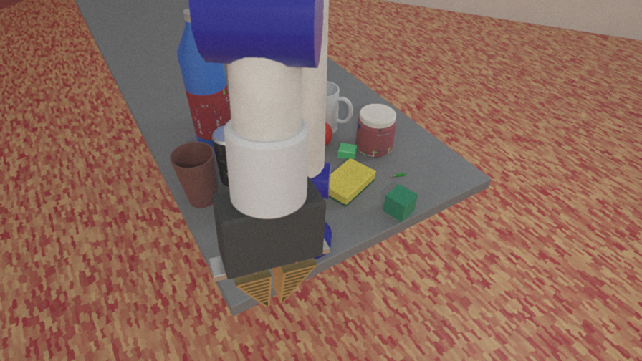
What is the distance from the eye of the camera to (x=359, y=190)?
2.852 ft

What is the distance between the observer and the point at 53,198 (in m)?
1.85

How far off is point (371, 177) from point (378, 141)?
9.4 centimetres

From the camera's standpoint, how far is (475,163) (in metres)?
2.05

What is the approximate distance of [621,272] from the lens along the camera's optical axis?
1592 mm

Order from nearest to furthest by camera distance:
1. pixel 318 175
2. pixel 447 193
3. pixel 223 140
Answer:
pixel 318 175
pixel 223 140
pixel 447 193

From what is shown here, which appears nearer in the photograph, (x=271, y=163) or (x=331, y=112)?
(x=271, y=163)

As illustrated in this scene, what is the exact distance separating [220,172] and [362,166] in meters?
0.30

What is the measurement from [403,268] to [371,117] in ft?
2.77

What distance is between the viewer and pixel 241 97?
24.6 centimetres

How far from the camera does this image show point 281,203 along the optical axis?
0.927 ft

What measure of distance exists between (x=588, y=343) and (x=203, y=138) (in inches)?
53.99

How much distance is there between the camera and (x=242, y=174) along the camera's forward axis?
271 millimetres

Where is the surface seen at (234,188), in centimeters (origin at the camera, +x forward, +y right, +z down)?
(28.4, -5.8, 0.6)

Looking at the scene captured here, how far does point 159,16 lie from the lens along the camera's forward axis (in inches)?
61.66

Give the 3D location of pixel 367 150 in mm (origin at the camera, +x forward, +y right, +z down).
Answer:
(958, 106, -67)

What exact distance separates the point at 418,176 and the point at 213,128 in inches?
18.18

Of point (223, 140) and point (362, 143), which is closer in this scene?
point (223, 140)

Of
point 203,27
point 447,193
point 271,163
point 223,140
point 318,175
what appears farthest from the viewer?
point 447,193

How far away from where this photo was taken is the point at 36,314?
1444 millimetres

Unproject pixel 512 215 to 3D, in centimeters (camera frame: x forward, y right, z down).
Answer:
(180.1, 81.6, 15.1)

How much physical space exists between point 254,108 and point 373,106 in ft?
2.42

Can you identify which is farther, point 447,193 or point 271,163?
point 447,193
